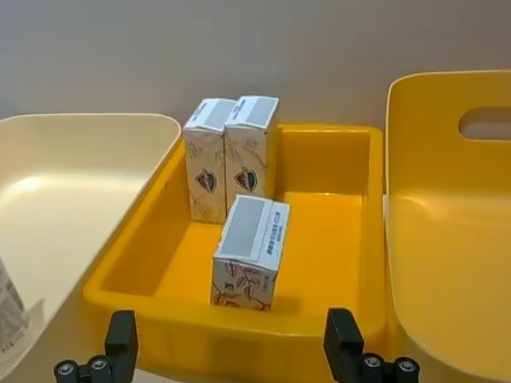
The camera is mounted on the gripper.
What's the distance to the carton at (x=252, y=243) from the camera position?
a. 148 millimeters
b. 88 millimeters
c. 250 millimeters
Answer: c. 250 millimeters
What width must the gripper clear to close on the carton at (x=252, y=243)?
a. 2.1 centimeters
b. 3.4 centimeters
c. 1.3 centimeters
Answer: b. 3.4 centimeters
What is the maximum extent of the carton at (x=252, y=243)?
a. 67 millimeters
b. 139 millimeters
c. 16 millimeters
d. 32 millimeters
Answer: a. 67 millimeters
